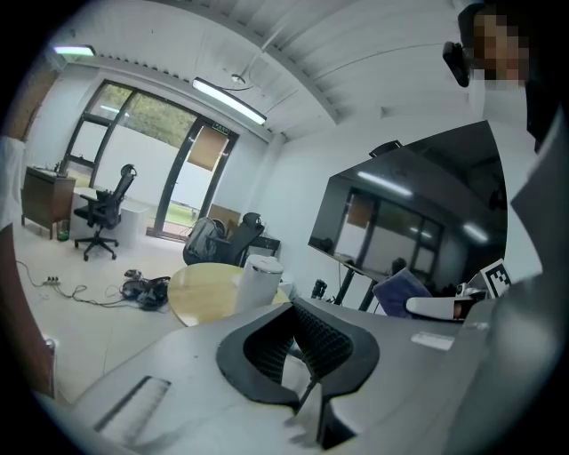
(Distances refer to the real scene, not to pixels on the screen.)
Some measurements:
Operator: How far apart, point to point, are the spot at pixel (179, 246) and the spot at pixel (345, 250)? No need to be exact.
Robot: 2.9 m
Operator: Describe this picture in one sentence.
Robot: A wide-angle view past a black gripper shows a bright white room with a large dark screen, a round wooden table, office chairs and tall glass doors.
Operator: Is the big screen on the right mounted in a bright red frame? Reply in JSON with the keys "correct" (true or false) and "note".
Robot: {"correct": false, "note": "The big screen on the right is dark, and it has no bright red frame."}
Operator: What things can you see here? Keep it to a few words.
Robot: Large screen, round table, office chairs, backpack, wooden cabinet, glass doors, ceiling lights, cables, black gripper
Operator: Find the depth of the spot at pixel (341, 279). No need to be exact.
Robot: 1.2 m
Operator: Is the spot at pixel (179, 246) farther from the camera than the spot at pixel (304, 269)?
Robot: yes
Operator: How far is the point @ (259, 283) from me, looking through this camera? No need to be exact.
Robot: 0.4 m
